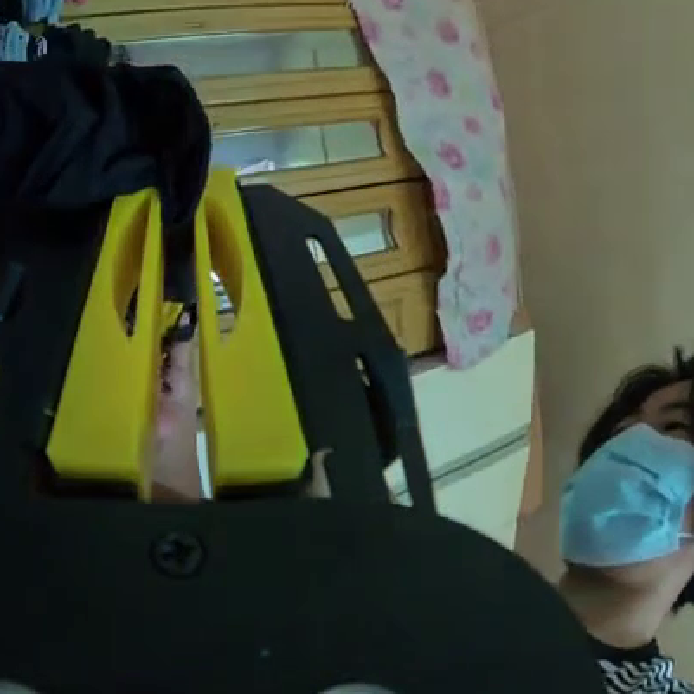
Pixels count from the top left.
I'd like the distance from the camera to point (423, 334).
That's 3.077 meters.
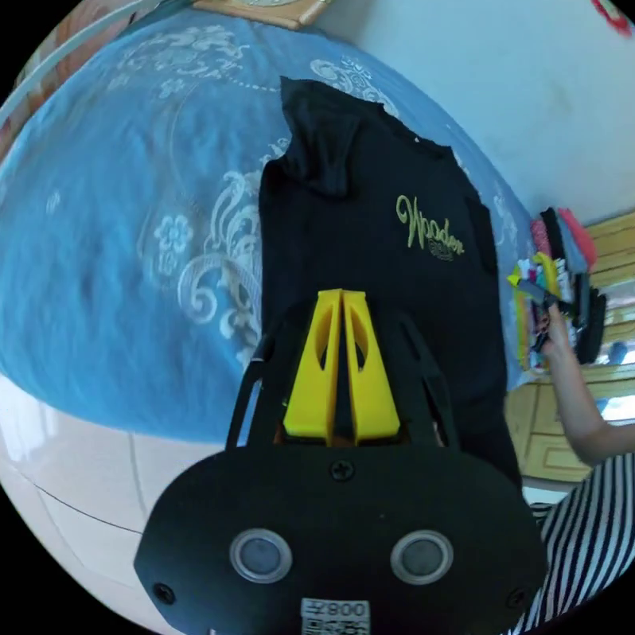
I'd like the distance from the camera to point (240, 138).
That's 0.311 meters.
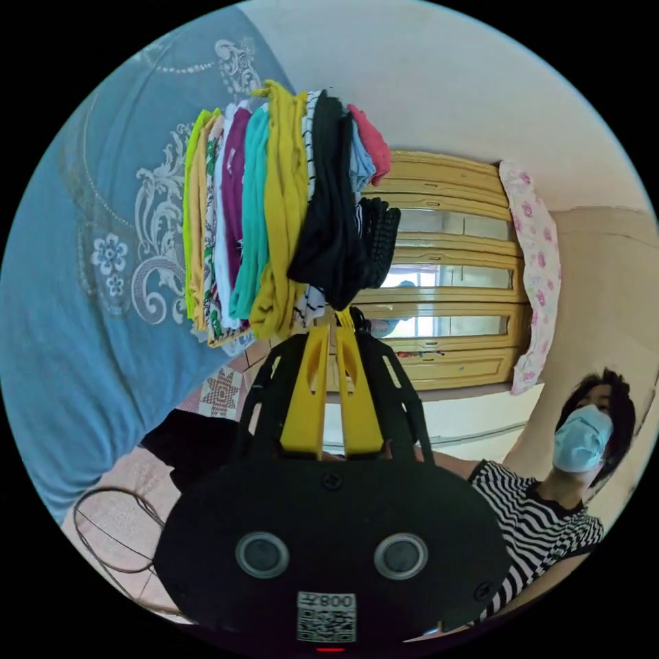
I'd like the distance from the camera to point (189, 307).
That's 0.271 meters.
